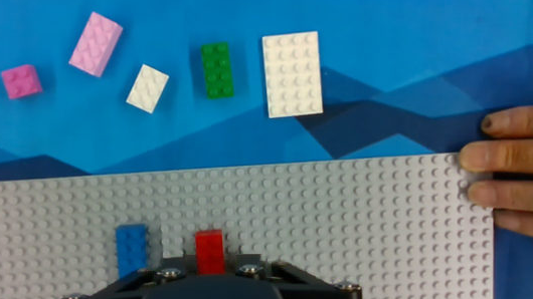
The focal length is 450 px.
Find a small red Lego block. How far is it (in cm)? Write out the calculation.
Location: (209, 249)
Edge pixels: (196, 253), (223, 251)
Apparent size = √((223 - 196)² + (253 - 251)²) = 27 px
True size ≈ 1.6 cm
Depth = focal length · true size / apparent size = 450 · 1.6 / 27 = 26.7 cm
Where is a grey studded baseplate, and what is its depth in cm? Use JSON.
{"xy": [2, 246], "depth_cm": 28.1}
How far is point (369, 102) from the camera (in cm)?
27.4
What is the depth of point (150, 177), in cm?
27.6
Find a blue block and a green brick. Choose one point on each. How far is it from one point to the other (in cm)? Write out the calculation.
Blue block: pixel (129, 233), depth ≈ 27.1 cm
Green brick: pixel (216, 65), depth ≈ 26.1 cm
Gap in the image plane ≈ 11.1 cm
Depth gap = 27.1 - 26.1 = 1.0 cm
Total distance = √(gap in the image plane² + depth gap²) = √(11.1² + 1.0²) = 11.1 cm
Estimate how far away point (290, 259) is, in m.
0.285
